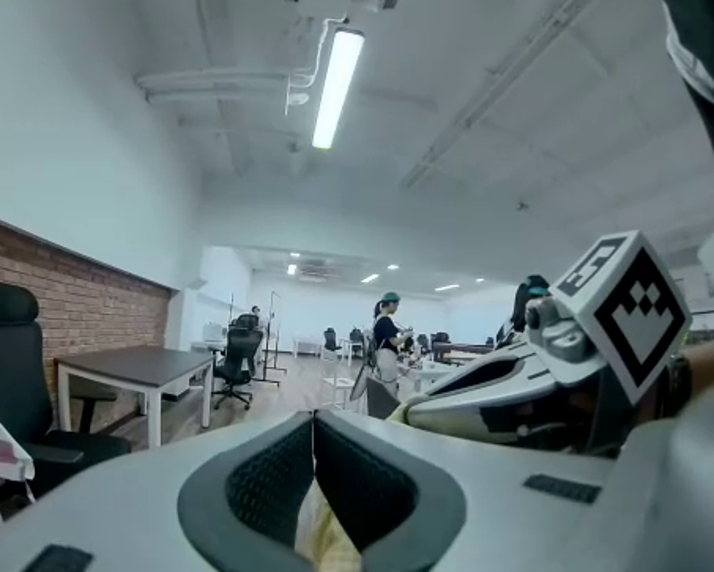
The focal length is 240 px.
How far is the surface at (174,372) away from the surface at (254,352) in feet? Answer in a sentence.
Measured in 3D, the distance from the surface at (174,372) to the surface at (254,352) is 5.2 ft.
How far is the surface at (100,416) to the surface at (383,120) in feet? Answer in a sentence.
The distance of the surface at (100,416) from the surface at (383,120) is about 12.9 ft.
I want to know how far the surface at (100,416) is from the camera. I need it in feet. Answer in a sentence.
Along the camera's viewing axis, the surface at (100,416) is 3.3 ft out.
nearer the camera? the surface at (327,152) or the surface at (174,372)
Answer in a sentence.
For the surface at (327,152) versus the surface at (174,372), closer to the camera is the surface at (174,372).
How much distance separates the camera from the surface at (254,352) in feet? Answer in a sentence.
The distance between the lens and the surface at (254,352) is 8.9 ft.
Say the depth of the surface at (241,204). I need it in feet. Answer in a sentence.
The surface at (241,204) appears at a camera distance of 9.3 ft.
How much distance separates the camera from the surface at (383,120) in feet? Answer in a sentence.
From the lens, the surface at (383,120) is about 7.9 ft away.
